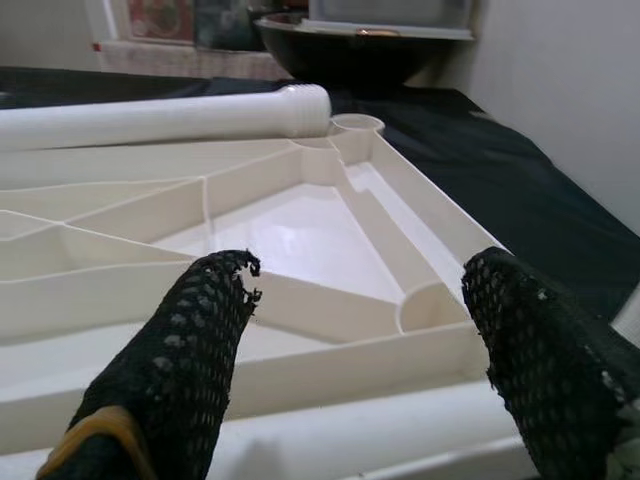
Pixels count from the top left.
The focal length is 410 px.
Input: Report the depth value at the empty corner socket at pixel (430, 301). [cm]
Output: 19.3 cm.
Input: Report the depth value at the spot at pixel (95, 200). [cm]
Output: 27.4 cm.
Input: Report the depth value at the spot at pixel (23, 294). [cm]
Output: 18.7 cm.
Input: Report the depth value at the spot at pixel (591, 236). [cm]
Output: 30.4 cm.
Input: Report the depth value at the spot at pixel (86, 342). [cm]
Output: 18.8 cm.
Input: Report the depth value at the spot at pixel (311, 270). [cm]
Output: 24.7 cm.
